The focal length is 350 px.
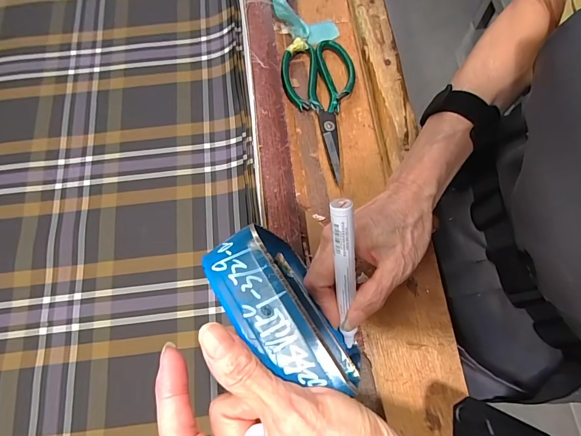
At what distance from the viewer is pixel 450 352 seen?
31.8 cm

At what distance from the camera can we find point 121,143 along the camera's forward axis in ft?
1.192

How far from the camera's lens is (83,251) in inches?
13.05

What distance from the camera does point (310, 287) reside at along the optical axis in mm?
258

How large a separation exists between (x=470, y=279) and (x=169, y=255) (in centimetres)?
28.9

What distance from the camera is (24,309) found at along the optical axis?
0.318 m

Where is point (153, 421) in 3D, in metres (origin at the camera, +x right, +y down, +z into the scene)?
(-0.108, 0.161, 0.284)

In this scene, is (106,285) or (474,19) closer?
(106,285)

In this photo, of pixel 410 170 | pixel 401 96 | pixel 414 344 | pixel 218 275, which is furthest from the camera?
pixel 401 96

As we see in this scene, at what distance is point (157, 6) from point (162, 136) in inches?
7.65

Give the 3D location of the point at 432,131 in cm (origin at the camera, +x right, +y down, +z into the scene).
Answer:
(12.2, -7.4, 30.1)

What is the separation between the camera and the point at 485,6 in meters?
1.315

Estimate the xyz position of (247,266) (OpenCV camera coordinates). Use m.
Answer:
(-0.023, 0.026, 0.191)

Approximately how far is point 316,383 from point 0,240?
1.093 ft

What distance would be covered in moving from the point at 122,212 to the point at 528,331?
1.295 ft

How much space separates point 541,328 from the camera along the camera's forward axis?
1.014ft

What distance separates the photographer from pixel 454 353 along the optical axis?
1.043 ft

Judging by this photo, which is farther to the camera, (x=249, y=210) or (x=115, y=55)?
(x=115, y=55)

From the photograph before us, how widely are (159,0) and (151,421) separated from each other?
451mm

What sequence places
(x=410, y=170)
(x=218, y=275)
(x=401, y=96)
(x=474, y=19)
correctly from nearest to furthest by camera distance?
1. (x=218, y=275)
2. (x=410, y=170)
3. (x=401, y=96)
4. (x=474, y=19)

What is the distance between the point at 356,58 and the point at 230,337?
0.365 m

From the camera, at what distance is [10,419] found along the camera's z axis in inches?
11.48

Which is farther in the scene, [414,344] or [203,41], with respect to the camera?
[203,41]
